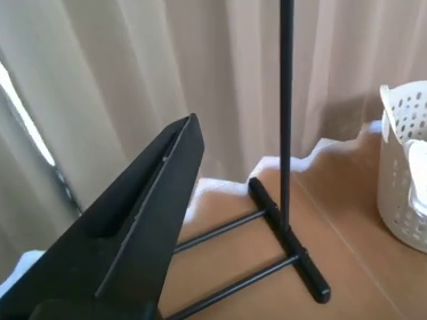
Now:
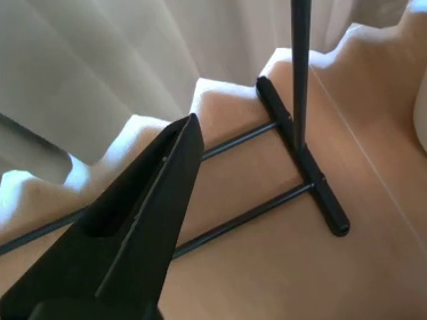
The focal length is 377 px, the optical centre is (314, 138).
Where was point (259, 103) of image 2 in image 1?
[250, 198]
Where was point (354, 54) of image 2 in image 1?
[324, 161]
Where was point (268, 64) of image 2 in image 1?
[257, 168]
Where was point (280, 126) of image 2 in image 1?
[267, 213]
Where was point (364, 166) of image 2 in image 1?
[339, 243]
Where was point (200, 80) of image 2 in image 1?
[201, 179]
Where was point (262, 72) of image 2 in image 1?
[252, 174]
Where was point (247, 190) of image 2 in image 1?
[238, 266]
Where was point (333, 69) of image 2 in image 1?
[309, 173]
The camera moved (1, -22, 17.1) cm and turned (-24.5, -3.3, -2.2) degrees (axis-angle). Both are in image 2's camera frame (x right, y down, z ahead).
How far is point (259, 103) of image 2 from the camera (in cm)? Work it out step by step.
In image 1: (250, 198)
Lens distortion: small
Corrected for the turn = (250, 198) rotated by (24.5, 3.3, 2.2) degrees = (272, 32)
Shift in y = 32 - 103 = -71 px
Pixels from centre = 32 - 138 = -106 px
Depth = (focal length × move down - pixels from centre × move ahead) / shift = (377 × (-22) - (-106) × 17.1) / (-71) = (-8294 - (-1812.6)) / (-71) = -6481.4 / (-71) = 91.3 cm
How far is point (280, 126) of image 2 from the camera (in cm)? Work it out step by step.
In image 1: (267, 213)
Lens distortion: small
Corrected for the turn = (267, 213) rotated by (24.5, 3.3, 2.2) degrees = (289, 48)
Shift in y = 48 - 126 = -78 px
Pixels from centre = 48 - 138 = -90 px
Depth = (focal length × move down - pixels from centre × move ahead) / shift = (377 × (-22) - (-90) × 17.1) / (-78) = (-8294 - (-1539)) / (-78) = -6755 / (-78) = 86.6 cm
